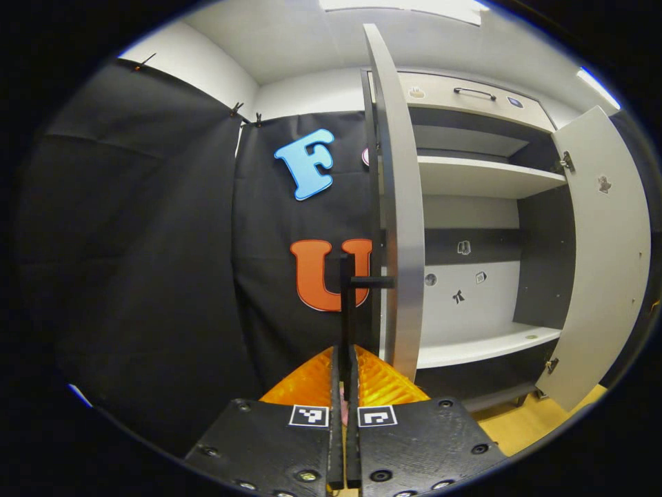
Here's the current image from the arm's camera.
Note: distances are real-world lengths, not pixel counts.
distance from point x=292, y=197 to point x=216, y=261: 40 cm.
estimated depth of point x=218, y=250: 75 cm.
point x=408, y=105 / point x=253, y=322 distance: 95 cm.
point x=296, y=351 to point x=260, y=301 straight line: 27 cm.
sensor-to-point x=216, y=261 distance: 73 cm.
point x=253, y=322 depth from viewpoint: 82 cm.
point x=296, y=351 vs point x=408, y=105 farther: Point x=296, y=351.
